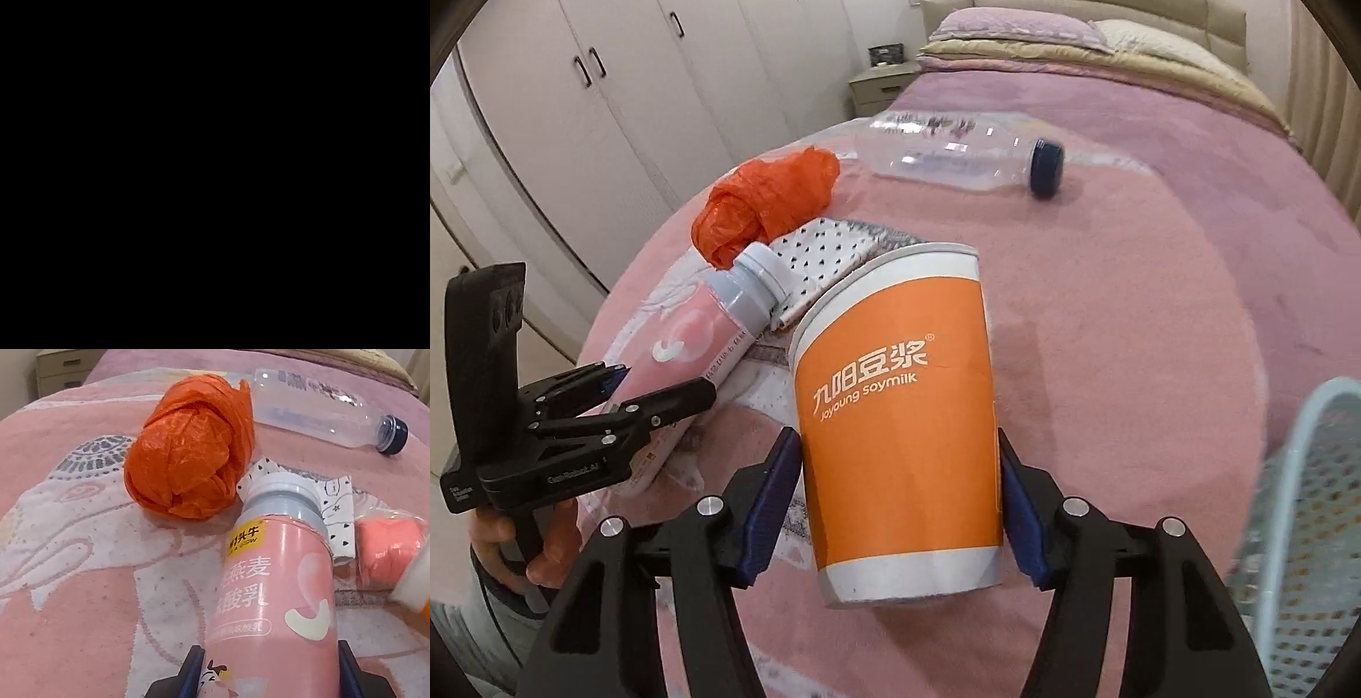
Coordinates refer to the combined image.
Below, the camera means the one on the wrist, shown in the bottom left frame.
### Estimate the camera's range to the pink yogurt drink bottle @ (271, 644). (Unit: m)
approx. 0.082 meters

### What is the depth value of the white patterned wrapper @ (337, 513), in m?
approx. 0.173 meters

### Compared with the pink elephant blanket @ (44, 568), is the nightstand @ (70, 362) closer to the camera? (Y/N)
N

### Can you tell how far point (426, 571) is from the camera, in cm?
approx. 12.1 centimeters

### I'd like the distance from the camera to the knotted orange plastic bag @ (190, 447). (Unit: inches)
approx. 5.4 inches

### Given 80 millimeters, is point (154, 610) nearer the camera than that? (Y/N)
N

